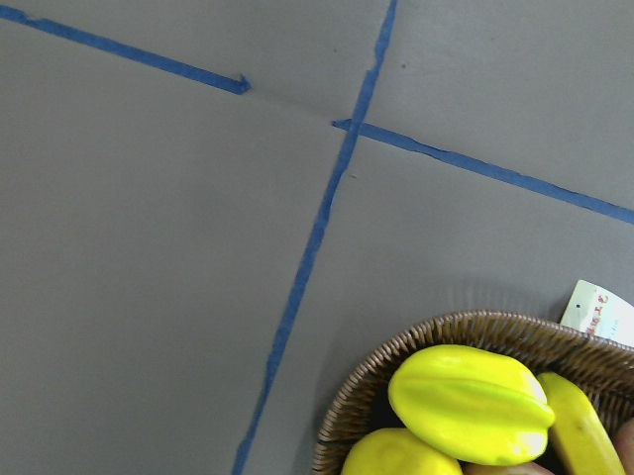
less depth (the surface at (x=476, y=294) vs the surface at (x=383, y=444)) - the surface at (x=383, y=444)
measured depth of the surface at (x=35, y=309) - 34cm
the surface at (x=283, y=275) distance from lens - 35cm
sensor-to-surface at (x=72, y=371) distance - 34cm
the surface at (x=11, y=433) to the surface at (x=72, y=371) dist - 6cm
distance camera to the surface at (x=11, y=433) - 34cm
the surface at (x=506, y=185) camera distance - 35cm
